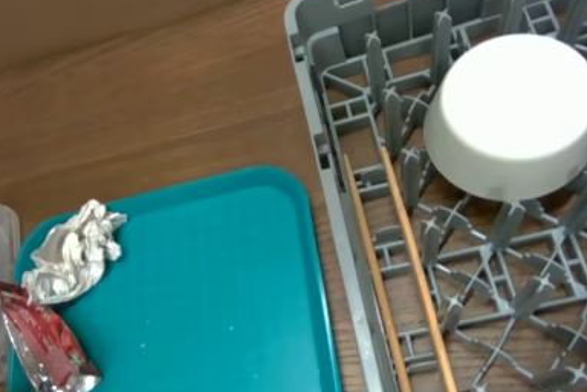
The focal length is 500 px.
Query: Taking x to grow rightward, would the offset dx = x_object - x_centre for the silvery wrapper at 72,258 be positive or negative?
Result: Negative.
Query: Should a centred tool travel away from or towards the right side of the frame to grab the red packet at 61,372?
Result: Away from.
